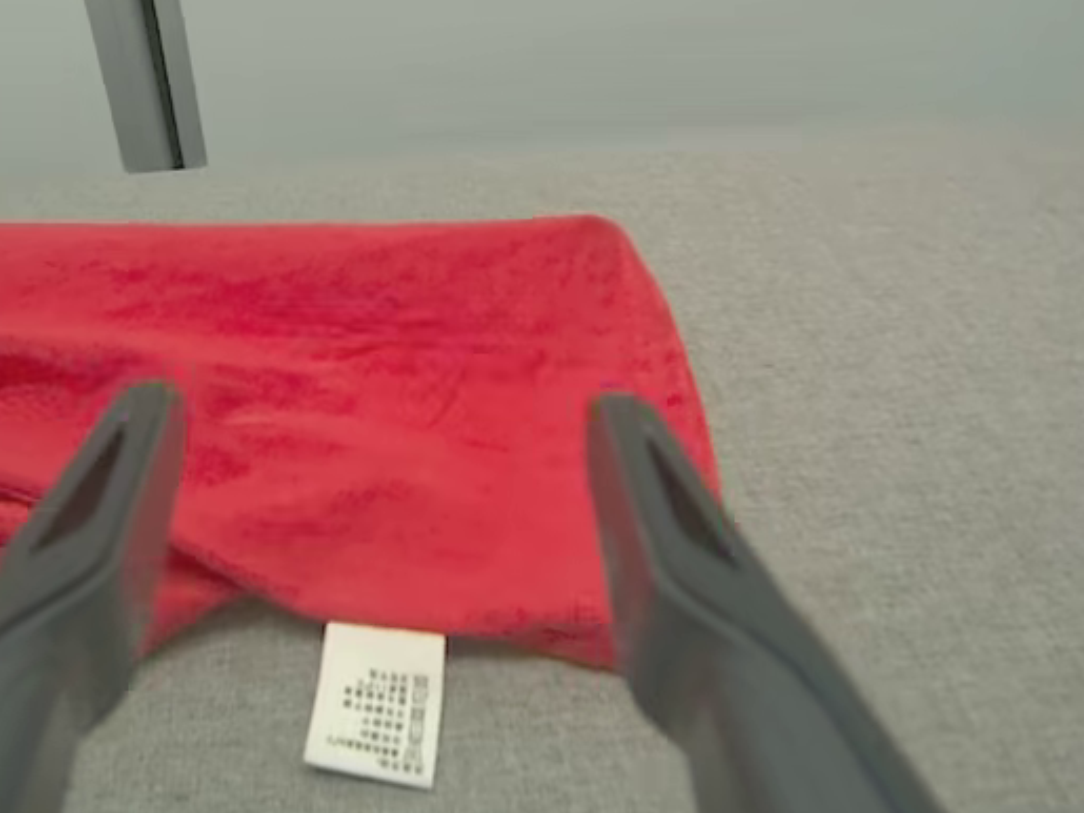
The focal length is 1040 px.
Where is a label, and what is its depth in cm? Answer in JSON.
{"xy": [384, 662], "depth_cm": 21.0}
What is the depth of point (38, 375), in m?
0.240
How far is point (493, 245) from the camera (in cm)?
27.9
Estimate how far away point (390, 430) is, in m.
0.252
